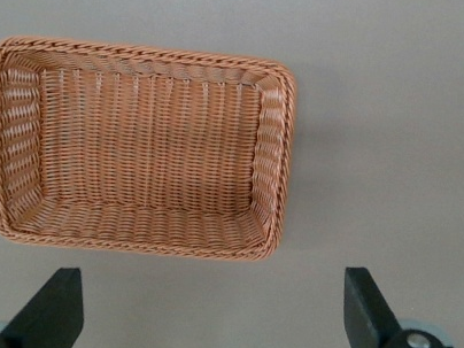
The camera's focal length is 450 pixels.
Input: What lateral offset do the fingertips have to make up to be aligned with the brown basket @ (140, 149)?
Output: 120 mm left.
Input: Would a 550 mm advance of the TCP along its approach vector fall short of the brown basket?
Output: No.
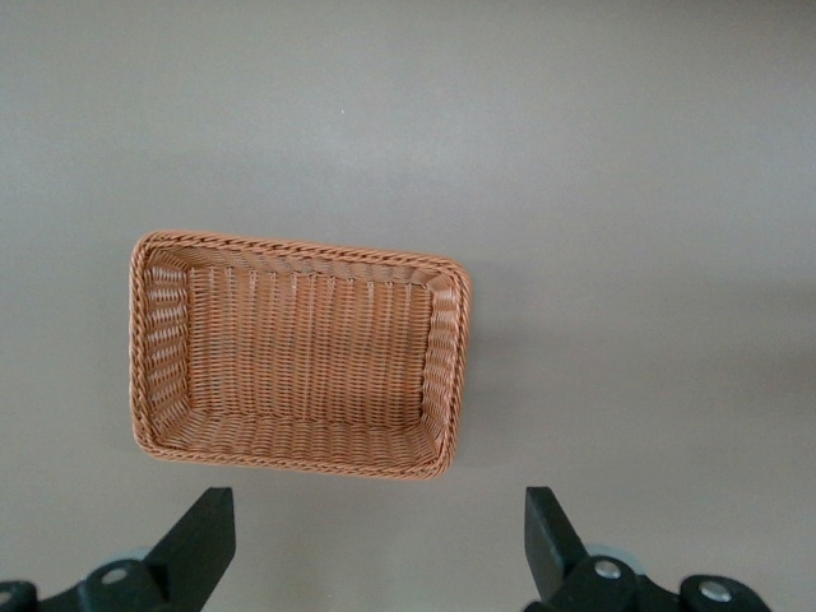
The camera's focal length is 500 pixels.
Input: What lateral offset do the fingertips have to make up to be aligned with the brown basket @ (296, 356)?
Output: 123 mm left.
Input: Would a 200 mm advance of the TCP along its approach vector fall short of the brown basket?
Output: Yes.
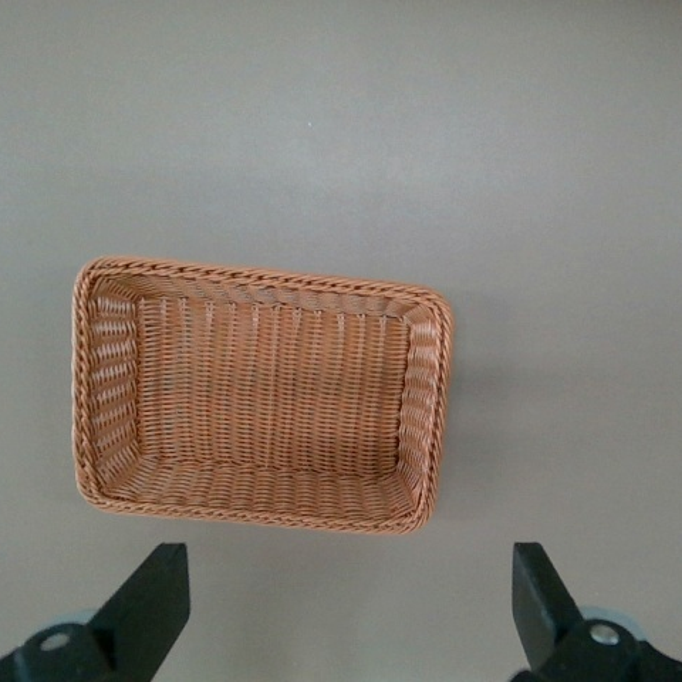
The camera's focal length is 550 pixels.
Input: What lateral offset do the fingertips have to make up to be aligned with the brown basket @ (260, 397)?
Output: 120 mm left.
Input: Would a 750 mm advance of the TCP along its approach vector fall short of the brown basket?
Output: No.
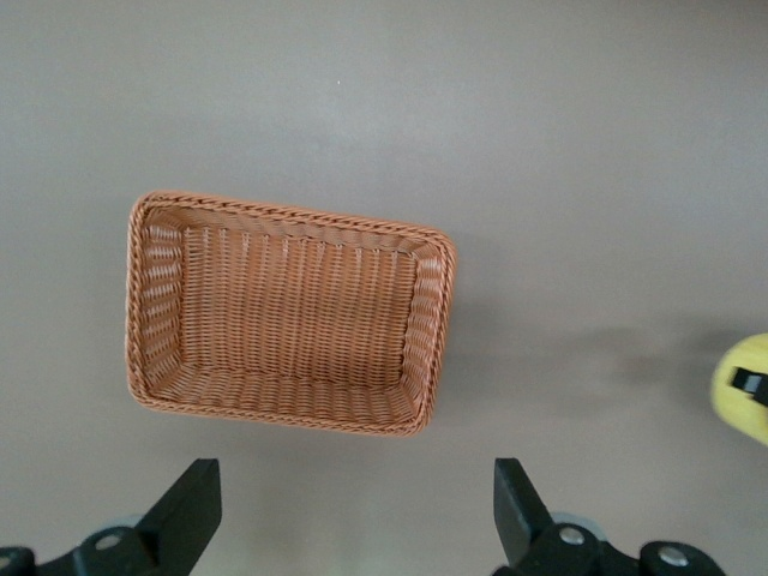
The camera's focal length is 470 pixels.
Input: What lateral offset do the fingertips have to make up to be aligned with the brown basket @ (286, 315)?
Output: 112 mm left.
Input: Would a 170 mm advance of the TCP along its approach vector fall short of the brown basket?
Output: Yes.
